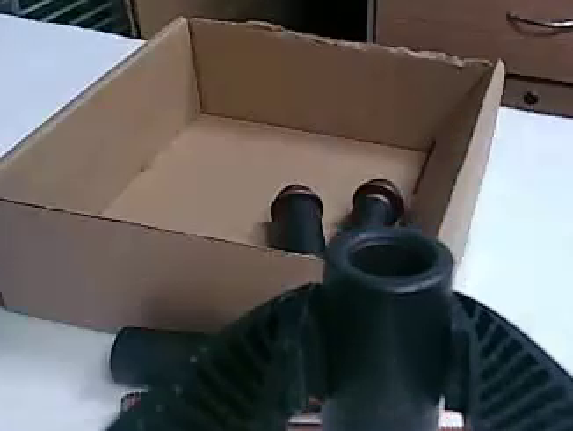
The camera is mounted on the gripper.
- distant one of the box seen at 95,257, the spot at pixel 157,127: spot at pixel 157,127
- nearest pick (the spot at pixel 373,416, the spot at pixel 64,73): spot at pixel 373,416
- spatial distance the box seen at 95,257 to the black sleeve seen at 387,379 (centimetres): 17
- distance camera to the spot at pixel 241,240 (centimetres): 34
- far object the black sleeve seen at 387,379 vs the spot at pixel 204,139: spot at pixel 204,139
- depth at the spot at pixel 487,176 (centimetres): 37
- line length the spot at pixel 487,176 to the spot at pixel 204,139 (centimetres): 14
- depth reading for the spot at pixel 69,310 (centimetres): 29
